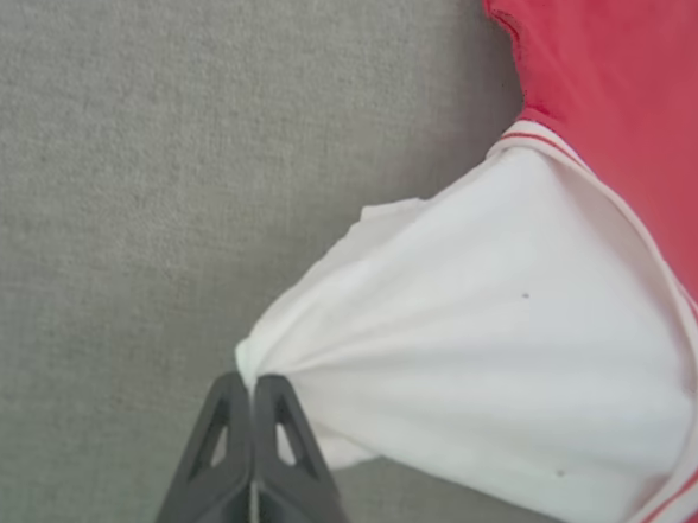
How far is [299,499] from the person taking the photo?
0.229 ft

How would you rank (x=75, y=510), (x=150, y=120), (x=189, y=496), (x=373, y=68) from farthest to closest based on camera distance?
(x=373, y=68) > (x=150, y=120) > (x=75, y=510) > (x=189, y=496)

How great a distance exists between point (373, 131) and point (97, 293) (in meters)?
0.12

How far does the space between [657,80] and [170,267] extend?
235 mm

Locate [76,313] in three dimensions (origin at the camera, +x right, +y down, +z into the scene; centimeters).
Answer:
(-8.6, 1.6, 17.3)

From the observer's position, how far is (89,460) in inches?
6.41

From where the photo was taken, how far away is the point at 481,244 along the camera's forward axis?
0.543ft

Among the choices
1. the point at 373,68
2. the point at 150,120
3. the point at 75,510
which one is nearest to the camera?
the point at 75,510

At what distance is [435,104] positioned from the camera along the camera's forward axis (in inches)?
9.97

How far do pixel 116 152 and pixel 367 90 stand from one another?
4.11 inches

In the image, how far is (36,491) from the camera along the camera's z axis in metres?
0.15

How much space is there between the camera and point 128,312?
17.9 centimetres

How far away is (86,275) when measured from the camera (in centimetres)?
17.8

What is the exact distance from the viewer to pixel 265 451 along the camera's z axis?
0.253 feet

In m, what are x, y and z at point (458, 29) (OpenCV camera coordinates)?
(0.048, -0.105, 0.278)

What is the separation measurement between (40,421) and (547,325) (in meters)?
0.15

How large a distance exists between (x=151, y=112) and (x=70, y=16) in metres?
0.05

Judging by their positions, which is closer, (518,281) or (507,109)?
(518,281)

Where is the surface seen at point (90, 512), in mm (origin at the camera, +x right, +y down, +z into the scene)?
(-76, 75, 160)

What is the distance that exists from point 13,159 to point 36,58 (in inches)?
1.72

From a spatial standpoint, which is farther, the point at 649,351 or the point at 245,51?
the point at 245,51

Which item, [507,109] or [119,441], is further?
[507,109]

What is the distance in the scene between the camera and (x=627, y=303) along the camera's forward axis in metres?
0.19
